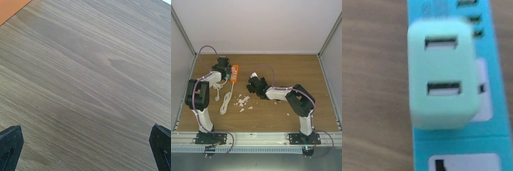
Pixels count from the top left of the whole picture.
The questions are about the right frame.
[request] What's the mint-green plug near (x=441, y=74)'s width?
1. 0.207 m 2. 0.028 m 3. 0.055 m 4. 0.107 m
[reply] 2. 0.028 m
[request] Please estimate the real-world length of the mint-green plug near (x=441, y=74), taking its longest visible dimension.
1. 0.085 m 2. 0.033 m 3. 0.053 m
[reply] 3. 0.053 m
